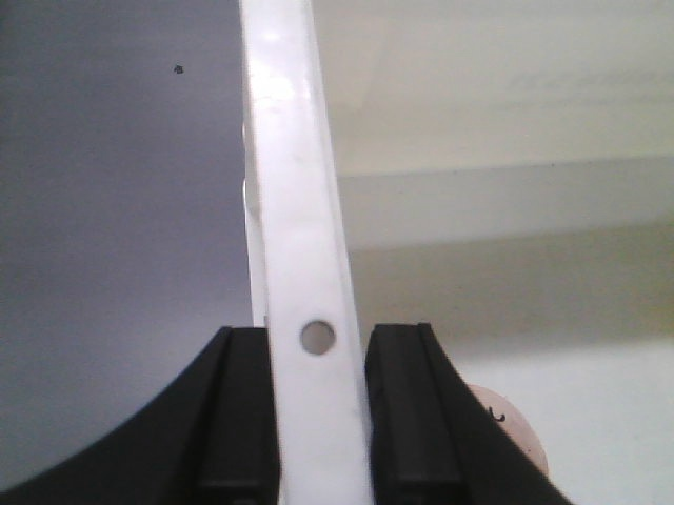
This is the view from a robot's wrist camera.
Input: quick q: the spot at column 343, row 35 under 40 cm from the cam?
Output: Yes
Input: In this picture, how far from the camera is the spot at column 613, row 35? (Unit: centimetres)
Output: It's about 24.4 cm away.
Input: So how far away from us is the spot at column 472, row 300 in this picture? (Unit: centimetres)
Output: The spot at column 472, row 300 sits about 34.2 cm away.
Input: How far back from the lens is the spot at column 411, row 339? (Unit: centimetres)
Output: Maybe 9.8 cm.
